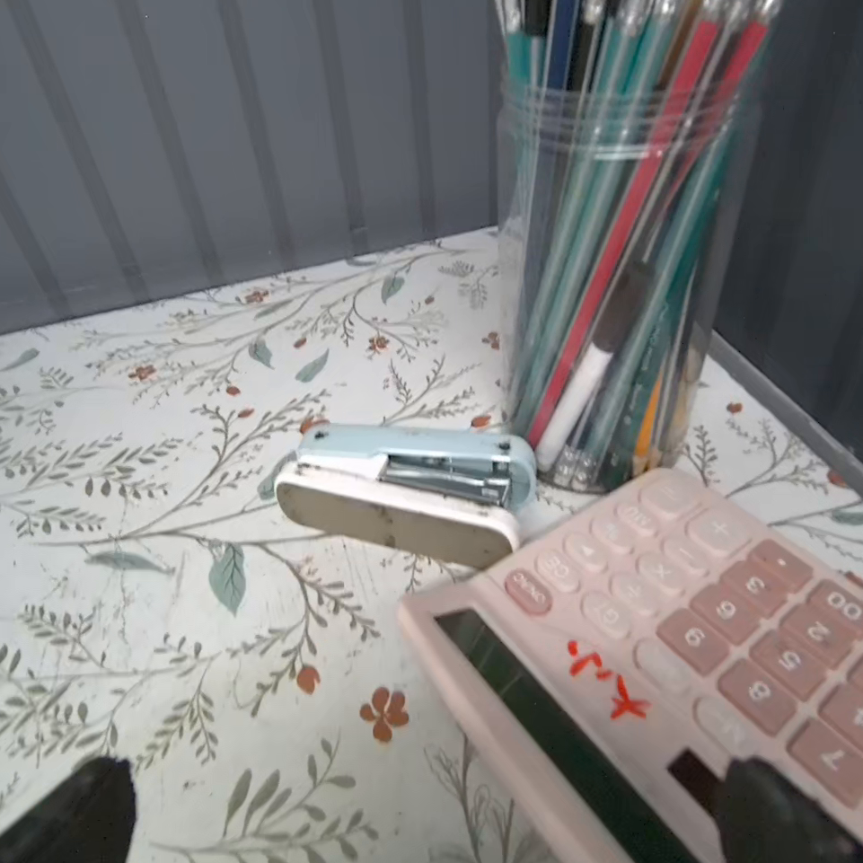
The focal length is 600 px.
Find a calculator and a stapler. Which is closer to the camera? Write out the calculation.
Calculator: at (659, 645), depth ≈ 18.9 cm
Stapler: at (426, 491), depth ≈ 23.9 cm
Comparison: 18.9 < 23.9
Answer: calculator
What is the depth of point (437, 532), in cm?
23.8
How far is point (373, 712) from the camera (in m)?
0.21
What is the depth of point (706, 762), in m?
0.16
